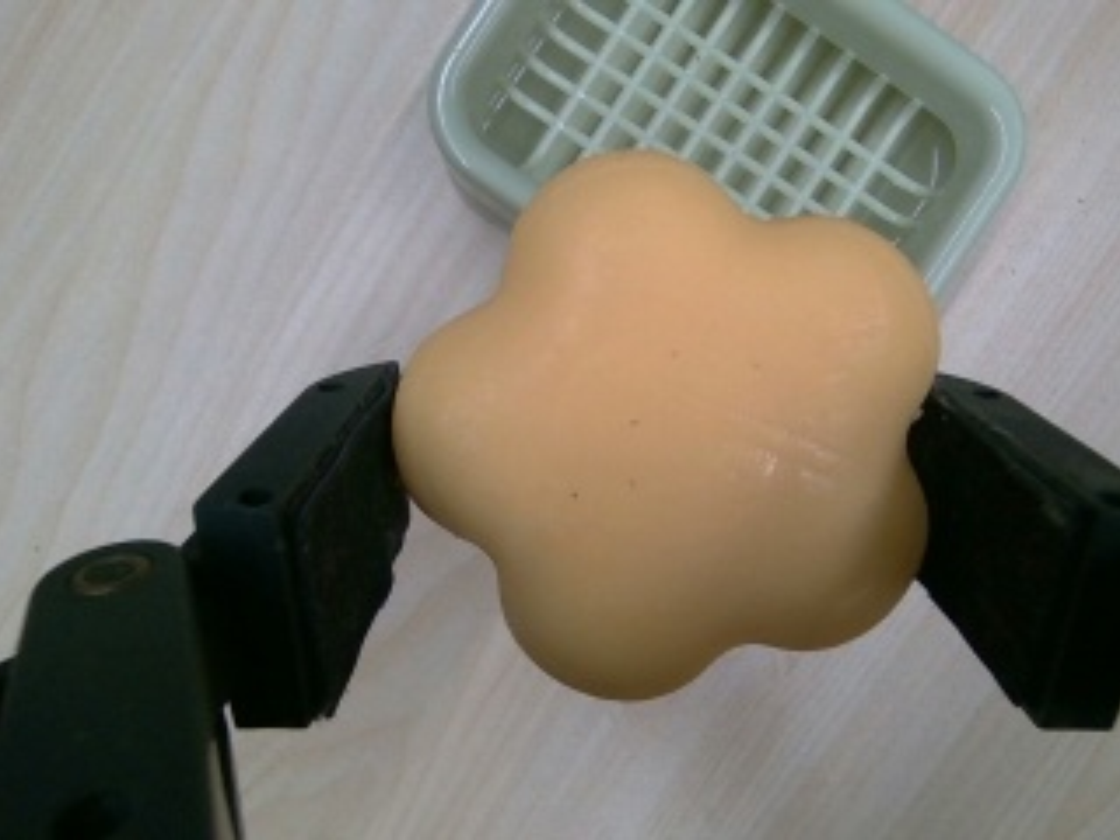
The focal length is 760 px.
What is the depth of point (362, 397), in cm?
8.8
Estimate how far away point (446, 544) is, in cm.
20.3
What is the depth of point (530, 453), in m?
0.075
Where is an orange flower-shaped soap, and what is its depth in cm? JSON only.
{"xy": [656, 411], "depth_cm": 7.4}
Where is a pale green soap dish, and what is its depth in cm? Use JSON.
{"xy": [827, 103], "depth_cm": 18.7}
